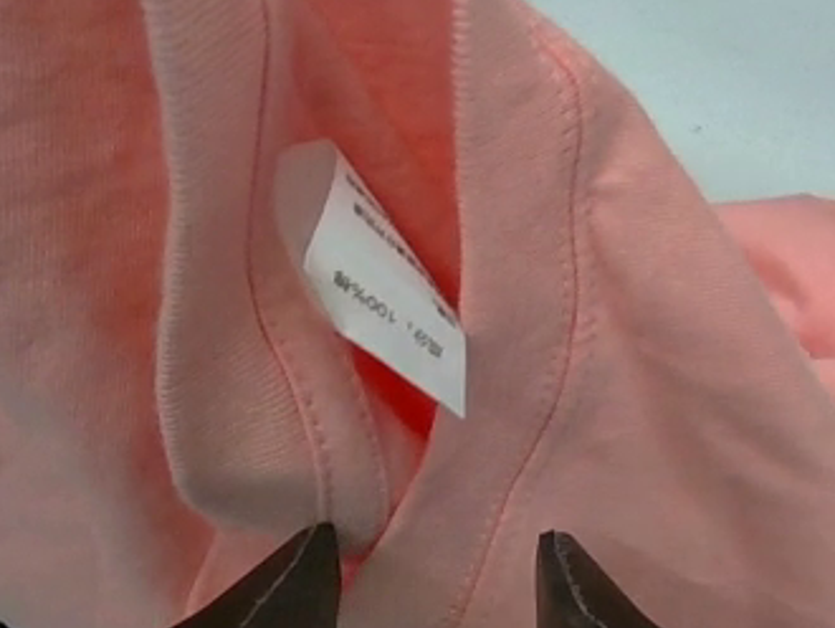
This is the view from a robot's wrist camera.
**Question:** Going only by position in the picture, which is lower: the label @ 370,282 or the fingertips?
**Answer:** The fingertips are lower in the picture.

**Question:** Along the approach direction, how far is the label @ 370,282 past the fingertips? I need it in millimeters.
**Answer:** 10 mm from the fingertips.

